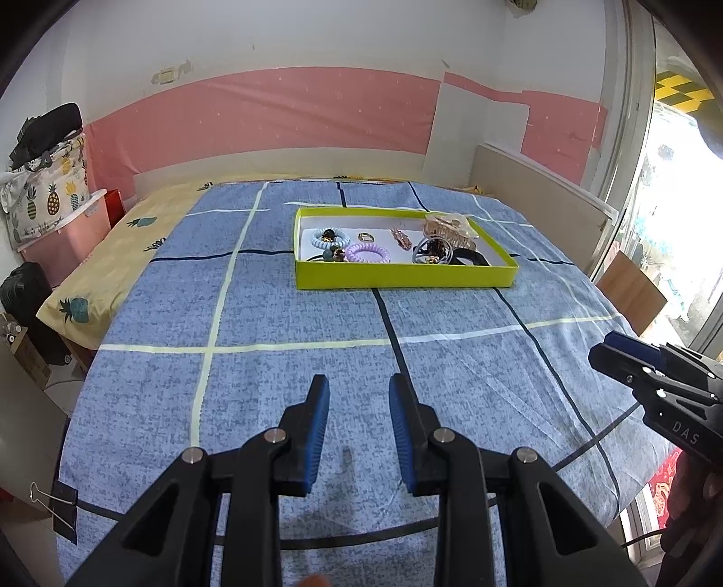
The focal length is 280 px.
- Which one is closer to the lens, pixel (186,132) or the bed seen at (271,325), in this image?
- The bed seen at (271,325).
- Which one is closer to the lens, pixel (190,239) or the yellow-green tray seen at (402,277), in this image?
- The yellow-green tray seen at (402,277).
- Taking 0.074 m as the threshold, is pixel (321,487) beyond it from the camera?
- Yes.
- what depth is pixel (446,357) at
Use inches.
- 9.2 in.
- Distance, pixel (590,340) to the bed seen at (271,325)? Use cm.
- 39.1 cm.
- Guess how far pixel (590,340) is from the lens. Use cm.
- 27.3 cm.
